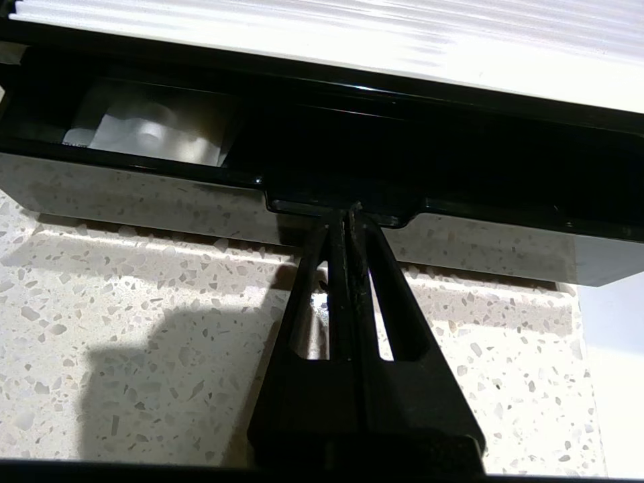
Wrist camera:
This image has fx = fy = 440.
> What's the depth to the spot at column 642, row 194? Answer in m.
About 0.142 m.
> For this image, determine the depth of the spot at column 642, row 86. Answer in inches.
About 5.3 in.
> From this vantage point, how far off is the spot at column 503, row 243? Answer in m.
About 0.141 m.
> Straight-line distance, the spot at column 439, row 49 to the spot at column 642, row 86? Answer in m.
About 0.064 m.
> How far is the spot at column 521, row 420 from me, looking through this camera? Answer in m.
About 0.159 m.
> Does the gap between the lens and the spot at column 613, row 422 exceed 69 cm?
Nope.
